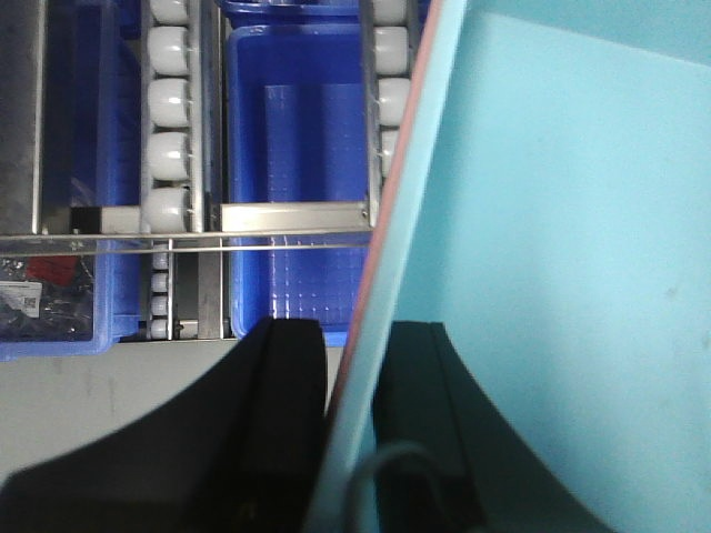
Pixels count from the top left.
1. Kindly provide the distance between the surface at [431, 174] and the surface at [209, 291]. Reply in plain English.
As the crow flies, the surface at [431, 174] to the surface at [209, 291] is 26.9 inches.
2. Judging from the image, how far is the surface at [299, 394] from the surface at [191, 64]? Reply in plain English.
Going straight from the surface at [299, 394] to the surface at [191, 64] covers 12.5 inches.
3. How far does the surface at [596, 141] lie from the point of view of this shot? Reply in plain English.
The camera depth at the surface at [596, 141] is 7.7 inches.
4. What depth would a depth sensor at the camera report for the surface at [209, 291]? Reply in plain English.
In camera coordinates, the surface at [209, 291] has a depth of 32.2 inches.
